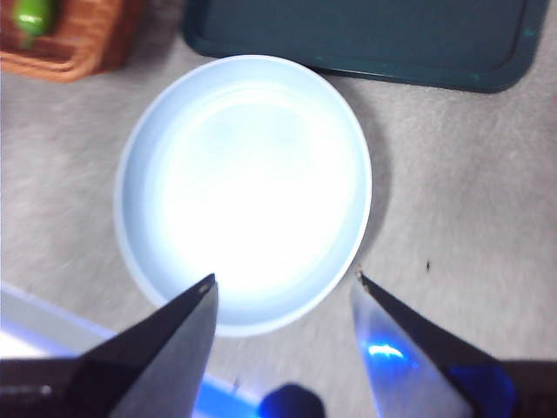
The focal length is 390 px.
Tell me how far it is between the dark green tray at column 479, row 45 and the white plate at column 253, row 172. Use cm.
That's roughly 17.8 centimeters.
